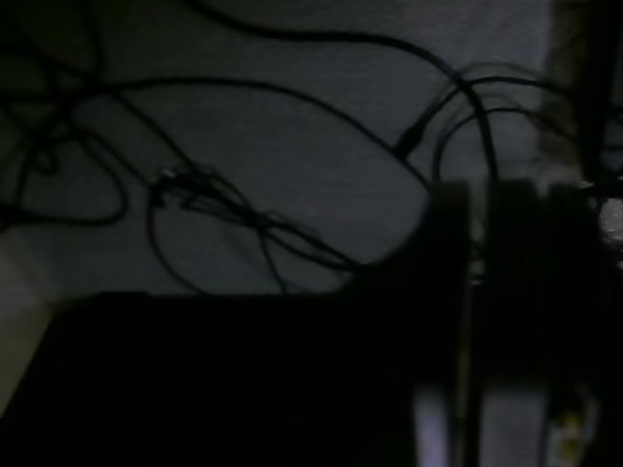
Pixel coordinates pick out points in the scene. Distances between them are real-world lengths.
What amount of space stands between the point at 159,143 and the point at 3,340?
0.37m

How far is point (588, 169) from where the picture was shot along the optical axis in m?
0.70

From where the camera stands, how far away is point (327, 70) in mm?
714

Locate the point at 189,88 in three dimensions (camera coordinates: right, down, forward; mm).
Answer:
(-100, -125, 755)

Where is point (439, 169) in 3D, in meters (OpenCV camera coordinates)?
(0.121, -0.060, 0.748)

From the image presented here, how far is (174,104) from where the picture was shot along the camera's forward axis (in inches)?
30.19

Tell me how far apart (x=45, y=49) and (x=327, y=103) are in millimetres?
240

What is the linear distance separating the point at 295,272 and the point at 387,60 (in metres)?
0.26

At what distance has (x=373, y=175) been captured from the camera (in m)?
0.77

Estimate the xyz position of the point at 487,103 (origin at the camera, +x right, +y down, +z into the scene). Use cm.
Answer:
(15.4, -11.4, 69.5)

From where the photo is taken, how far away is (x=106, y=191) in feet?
2.78

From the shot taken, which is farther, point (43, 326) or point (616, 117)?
point (43, 326)

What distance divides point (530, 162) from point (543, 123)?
4.1cm

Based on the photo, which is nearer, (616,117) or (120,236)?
(616,117)

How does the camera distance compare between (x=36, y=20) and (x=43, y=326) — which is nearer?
(x=36, y=20)

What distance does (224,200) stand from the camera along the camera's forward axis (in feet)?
2.71

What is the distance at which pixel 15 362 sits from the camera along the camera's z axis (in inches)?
40.99

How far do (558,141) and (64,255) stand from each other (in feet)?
1.73

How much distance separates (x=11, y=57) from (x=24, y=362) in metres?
0.41

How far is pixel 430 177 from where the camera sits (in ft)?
2.48

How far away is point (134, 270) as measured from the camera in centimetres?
90.7
